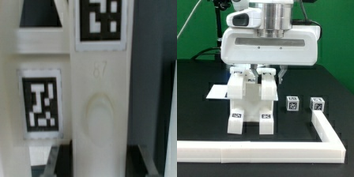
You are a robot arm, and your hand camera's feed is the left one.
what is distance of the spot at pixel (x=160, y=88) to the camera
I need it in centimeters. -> Roughly 18.1 centimeters.
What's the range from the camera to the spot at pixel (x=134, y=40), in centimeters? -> Roughly 16.9 centimeters.
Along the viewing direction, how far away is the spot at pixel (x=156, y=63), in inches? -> Roughly 6.9 inches.
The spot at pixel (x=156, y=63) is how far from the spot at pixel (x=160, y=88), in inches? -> Roughly 0.9 inches.
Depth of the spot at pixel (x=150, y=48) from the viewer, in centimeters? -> Roughly 17.1 centimeters.
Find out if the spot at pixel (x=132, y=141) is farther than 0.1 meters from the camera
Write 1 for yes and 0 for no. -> 1
